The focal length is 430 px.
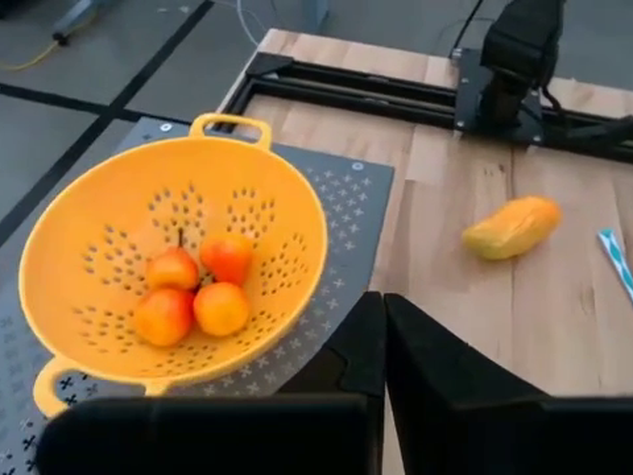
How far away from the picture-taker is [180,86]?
80.20 inches

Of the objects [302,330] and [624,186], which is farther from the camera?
[624,186]

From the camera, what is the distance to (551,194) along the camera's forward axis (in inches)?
21.13

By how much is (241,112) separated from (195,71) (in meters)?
1.679

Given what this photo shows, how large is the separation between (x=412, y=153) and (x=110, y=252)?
16.75 inches

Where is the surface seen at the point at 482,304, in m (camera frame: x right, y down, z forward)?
(0.177, 0.071, 0.445)

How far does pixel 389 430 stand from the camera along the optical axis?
371 mm

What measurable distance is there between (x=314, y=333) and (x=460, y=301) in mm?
240

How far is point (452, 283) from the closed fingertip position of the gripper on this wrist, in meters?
0.377

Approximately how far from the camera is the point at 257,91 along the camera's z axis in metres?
0.649

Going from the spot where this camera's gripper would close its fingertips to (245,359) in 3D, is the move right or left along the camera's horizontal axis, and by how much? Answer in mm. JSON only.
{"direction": "left", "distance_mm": 48}

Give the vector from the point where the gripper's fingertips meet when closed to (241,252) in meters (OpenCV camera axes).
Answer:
(-0.062, -0.011, 0.156)

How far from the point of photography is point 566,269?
47.0 centimetres

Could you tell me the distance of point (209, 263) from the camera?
261 mm

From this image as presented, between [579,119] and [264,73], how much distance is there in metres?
0.470

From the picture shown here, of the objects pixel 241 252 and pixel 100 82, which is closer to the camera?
pixel 241 252

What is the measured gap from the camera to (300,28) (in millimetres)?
2318

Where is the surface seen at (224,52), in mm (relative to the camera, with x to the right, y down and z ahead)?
(-463, -943, 2210)

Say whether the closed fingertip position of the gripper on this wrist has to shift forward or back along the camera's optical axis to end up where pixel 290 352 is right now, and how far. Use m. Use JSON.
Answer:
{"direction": "forward", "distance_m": 0.149}

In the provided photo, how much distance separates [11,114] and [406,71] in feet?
6.266

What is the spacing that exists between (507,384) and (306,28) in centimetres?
246.1

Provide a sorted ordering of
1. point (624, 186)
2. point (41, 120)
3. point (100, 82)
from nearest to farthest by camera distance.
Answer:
point (624, 186) → point (41, 120) → point (100, 82)

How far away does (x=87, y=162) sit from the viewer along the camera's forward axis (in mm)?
1742

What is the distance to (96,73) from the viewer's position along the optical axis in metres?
2.087

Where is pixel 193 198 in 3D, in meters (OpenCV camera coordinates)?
(-0.081, -0.026, 0.287)

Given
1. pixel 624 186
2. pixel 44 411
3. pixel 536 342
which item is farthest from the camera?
pixel 624 186

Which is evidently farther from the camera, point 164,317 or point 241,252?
point 241,252
